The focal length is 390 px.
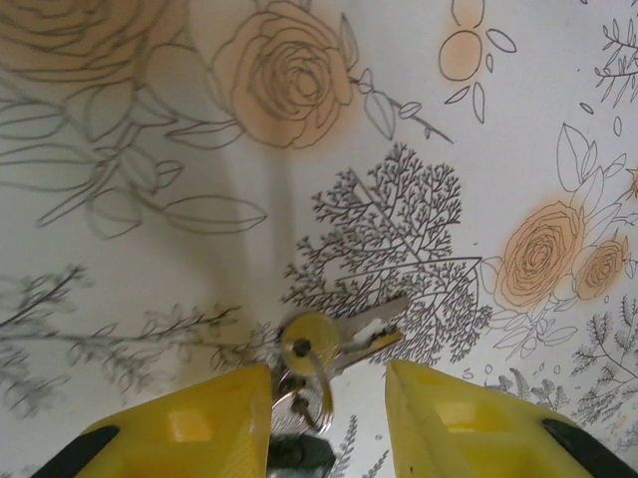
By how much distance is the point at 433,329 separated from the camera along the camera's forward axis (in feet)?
0.41

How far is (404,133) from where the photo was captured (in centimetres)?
9.2

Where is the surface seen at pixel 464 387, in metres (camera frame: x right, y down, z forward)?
(0.028, 0.029, 0.075)

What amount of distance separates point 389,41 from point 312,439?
10.7cm

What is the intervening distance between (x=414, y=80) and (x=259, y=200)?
0.04 metres

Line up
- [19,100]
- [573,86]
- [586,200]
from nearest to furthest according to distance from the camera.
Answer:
[19,100] → [573,86] → [586,200]

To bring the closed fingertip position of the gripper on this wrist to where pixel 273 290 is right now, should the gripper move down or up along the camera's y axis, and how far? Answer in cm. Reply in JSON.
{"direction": "up", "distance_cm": 2.2}

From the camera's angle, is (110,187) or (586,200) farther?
(586,200)

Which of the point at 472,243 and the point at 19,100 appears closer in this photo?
the point at 19,100

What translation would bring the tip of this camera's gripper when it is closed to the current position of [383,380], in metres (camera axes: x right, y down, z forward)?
(0.017, 0.010, 0.029)

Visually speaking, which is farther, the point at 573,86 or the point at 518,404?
the point at 573,86

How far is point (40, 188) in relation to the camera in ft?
0.22

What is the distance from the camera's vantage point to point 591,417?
0.21 m

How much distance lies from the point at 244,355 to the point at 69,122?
63mm

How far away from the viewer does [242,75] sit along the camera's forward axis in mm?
72

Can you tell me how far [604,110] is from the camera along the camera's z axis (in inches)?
4.66

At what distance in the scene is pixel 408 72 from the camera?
0.283 ft

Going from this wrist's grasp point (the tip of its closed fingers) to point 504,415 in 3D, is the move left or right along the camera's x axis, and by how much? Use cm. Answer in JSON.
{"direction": "right", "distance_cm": 2.9}

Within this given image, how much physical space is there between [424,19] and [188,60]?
5.0 centimetres

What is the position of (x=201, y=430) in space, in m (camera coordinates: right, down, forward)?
(-0.023, 0.037, 0.074)

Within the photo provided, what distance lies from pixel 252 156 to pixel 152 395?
0.06 metres

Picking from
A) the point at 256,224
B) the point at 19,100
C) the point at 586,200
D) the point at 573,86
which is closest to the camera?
the point at 19,100

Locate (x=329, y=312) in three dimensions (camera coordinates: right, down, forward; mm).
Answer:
(2, 19, 103)

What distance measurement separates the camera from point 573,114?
0.11 metres

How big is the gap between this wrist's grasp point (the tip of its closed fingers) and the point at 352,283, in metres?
0.03

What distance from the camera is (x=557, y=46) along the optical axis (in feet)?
0.33

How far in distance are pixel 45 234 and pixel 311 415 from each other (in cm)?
8.3
